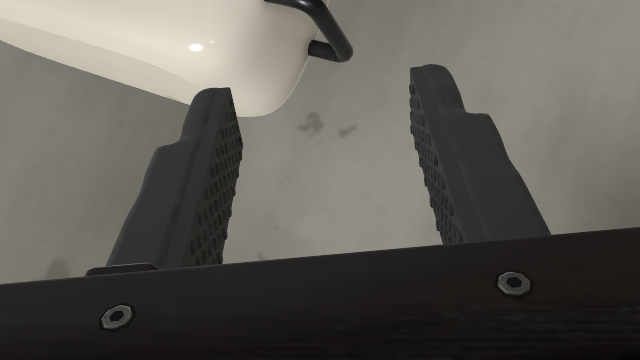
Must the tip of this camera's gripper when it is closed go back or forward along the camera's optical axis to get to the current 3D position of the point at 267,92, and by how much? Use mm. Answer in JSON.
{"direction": "forward", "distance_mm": 195}

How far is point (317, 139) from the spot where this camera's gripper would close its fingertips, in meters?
0.803

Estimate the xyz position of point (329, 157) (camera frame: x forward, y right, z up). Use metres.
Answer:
(0.948, 0.016, 0.037)

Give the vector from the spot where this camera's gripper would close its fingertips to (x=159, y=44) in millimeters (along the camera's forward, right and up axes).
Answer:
(149, -88, 53)

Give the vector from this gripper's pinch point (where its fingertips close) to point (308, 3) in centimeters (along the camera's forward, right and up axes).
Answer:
(14.3, -0.7, 7.4)

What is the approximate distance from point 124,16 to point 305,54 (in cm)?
11.5

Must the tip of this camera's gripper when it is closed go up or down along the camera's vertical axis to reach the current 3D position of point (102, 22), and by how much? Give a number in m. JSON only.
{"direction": "up", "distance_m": 0.069}

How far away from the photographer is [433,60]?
0.927m

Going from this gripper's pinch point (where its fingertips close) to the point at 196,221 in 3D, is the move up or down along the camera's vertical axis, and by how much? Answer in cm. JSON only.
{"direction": "down", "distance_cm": 2.9}

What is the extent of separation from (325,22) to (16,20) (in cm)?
20.3

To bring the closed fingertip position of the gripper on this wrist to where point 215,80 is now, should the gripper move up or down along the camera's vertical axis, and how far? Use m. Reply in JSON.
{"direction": "up", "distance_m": 0.037}

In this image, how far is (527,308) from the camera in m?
0.067

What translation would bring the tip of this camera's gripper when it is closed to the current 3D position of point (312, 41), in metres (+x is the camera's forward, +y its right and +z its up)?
(0.212, -0.006, 0.070)

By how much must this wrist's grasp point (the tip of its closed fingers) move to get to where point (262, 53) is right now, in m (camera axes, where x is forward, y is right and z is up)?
(0.170, -0.034, 0.053)

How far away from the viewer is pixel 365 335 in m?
0.067

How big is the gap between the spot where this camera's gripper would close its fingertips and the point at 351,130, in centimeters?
78.8

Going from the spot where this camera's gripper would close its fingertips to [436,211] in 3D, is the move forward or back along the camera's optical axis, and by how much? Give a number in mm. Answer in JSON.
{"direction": "back", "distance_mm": 38}

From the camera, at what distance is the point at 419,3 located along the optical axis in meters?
0.961

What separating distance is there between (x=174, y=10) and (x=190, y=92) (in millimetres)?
67

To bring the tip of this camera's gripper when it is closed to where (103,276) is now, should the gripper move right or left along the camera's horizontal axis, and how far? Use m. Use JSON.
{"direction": "left", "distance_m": 0.031}
